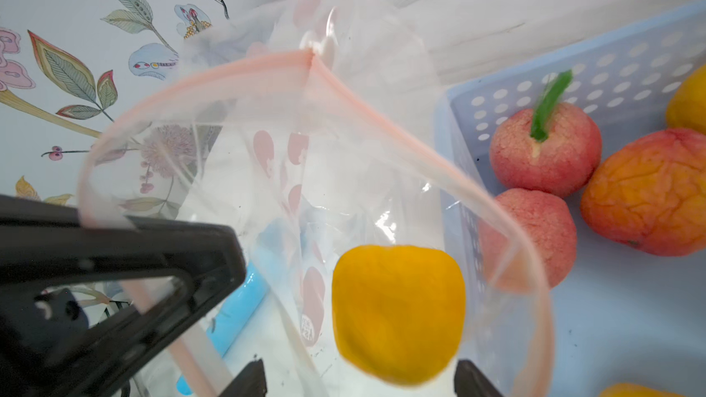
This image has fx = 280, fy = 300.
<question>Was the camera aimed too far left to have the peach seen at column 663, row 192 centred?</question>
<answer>yes</answer>
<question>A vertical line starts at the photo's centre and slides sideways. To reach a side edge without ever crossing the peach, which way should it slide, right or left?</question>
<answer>left</answer>
